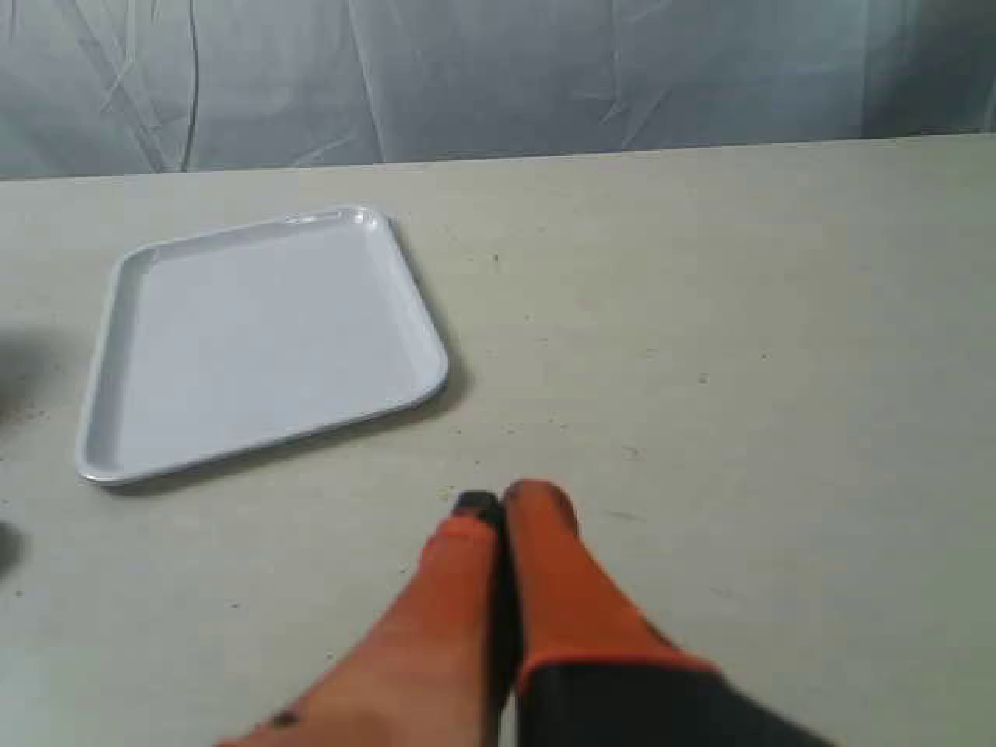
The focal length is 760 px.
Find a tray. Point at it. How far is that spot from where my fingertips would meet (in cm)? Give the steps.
Where the fingertips would meet: at (505, 555), depth ≈ 12.0 cm
Tray: at (257, 335), depth ≈ 47.6 cm
Ahead = object depth - fingertip depth = 47.6 - 12.0 = 35.6 cm
Right of the fingertips ≈ -14.9 cm
Down from the fingertips ≈ -3.7 cm
Straight-line distance = sqrt(ahead^2 + right^2 + down^2) = sqrt(35.6^2 + (-14.9)^2 + (-3.7)^2) = 38.8 cm
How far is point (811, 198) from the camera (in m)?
0.57
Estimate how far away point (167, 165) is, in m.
0.85
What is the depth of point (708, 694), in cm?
6.7
